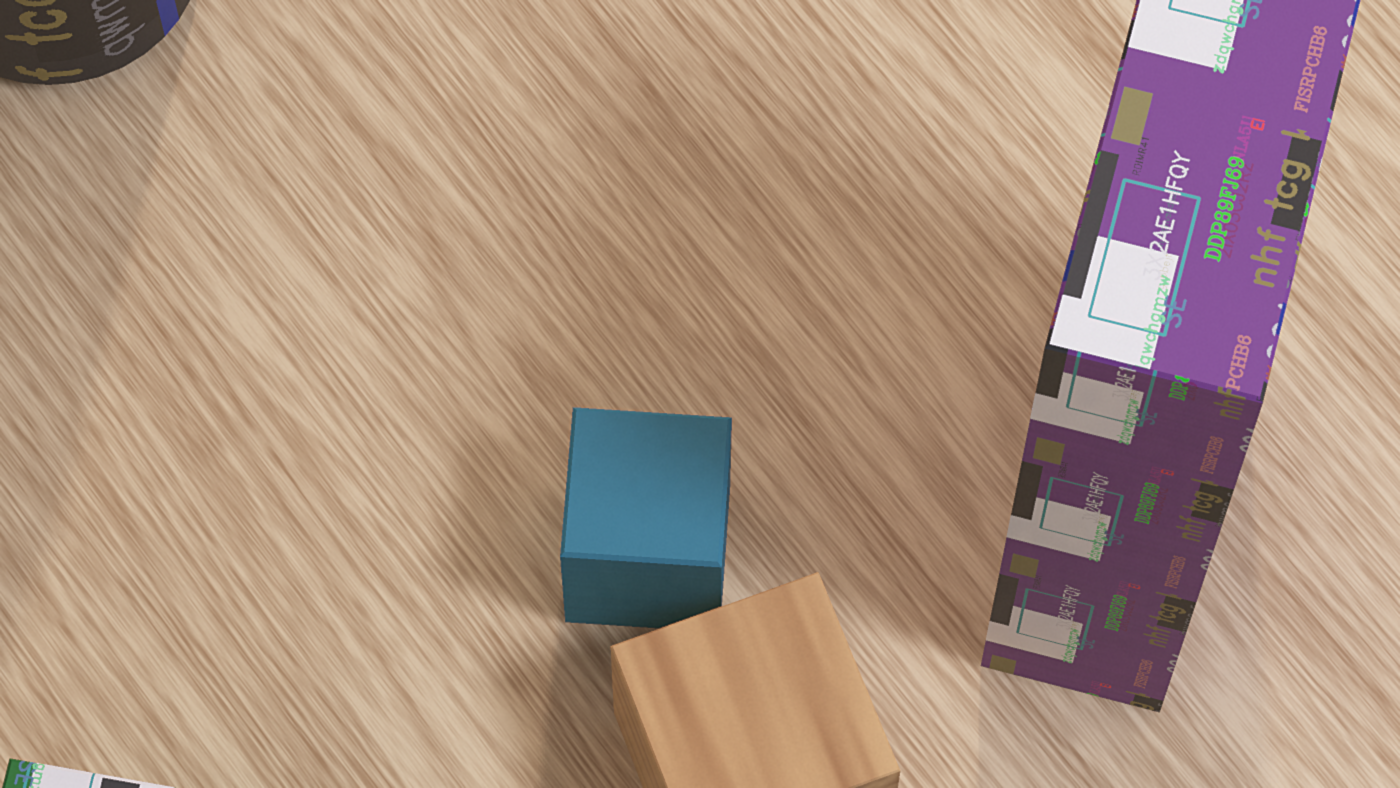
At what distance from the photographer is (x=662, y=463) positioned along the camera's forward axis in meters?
0.903

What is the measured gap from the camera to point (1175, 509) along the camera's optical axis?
0.818 m

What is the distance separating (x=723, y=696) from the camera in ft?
2.891

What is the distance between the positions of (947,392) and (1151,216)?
187 millimetres

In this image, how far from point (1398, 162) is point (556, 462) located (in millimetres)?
205

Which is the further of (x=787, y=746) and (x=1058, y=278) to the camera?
(x=1058, y=278)

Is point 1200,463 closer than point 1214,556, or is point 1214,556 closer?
point 1200,463

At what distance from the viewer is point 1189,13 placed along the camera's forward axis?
0.790 meters

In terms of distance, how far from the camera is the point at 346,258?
0.968 metres

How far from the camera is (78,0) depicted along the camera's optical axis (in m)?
0.943

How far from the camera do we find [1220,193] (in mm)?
776

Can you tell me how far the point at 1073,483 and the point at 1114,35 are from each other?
198 mm

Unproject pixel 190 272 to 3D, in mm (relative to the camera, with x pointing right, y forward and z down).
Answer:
(-115, 967, -27)

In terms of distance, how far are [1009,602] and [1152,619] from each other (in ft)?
0.103

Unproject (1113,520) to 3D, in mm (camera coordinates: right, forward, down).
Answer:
(80, 832, 25)

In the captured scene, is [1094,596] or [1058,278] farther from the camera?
[1058,278]

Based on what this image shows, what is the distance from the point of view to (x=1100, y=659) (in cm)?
90.7

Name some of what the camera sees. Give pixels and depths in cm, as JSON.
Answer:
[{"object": "box", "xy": [1164, 337], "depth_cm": 76.5}]
